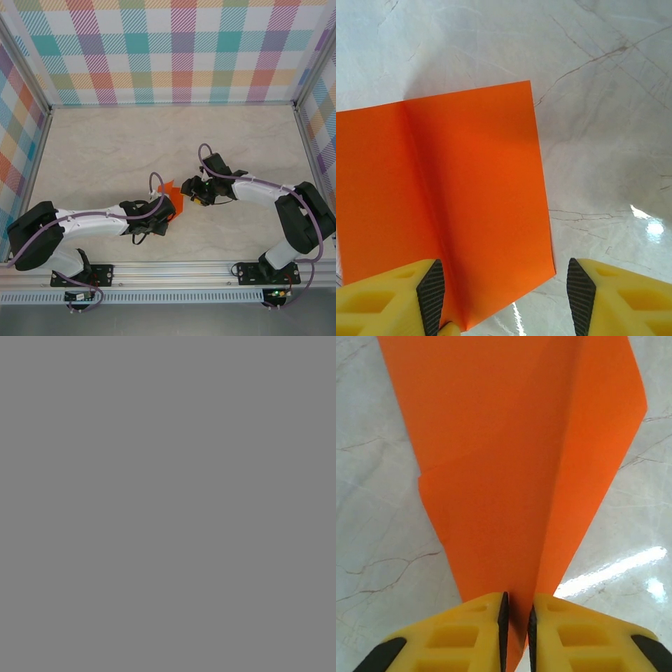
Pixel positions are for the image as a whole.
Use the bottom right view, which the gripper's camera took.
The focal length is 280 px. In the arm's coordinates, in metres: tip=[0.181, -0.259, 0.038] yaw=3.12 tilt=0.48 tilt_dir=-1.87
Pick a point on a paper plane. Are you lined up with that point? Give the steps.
Paper plane: at (519, 457)
Spot straight below the gripper: (509, 586)
Error right in the picture ≈ 0.005 m
Error up in the picture ≈ 0.053 m
Picture right, in the arm's axes = (cos(yaw), sin(yaw)) = (cos(3.12), sin(3.12)) = (-1.000, 0.022)
Picture up, in the arm's axes = (-sin(yaw), cos(yaw)) = (-0.022, -1.000)
Move = error right × picture right + error up × picture up = 0.005 × (-1.000, 0.022) + 0.053 × (-0.022, -1.000) = (-0.006, -0.053) m
Goal = tip + move = (0.181, -0.259) + (-0.006, -0.053) = (0.175, -0.312) m
Distance to move = √((-0.006)² + (-0.053)²) = 0.053 m
Lined up (within 0.02 m)? 0.053 ≥ 0.02, so no
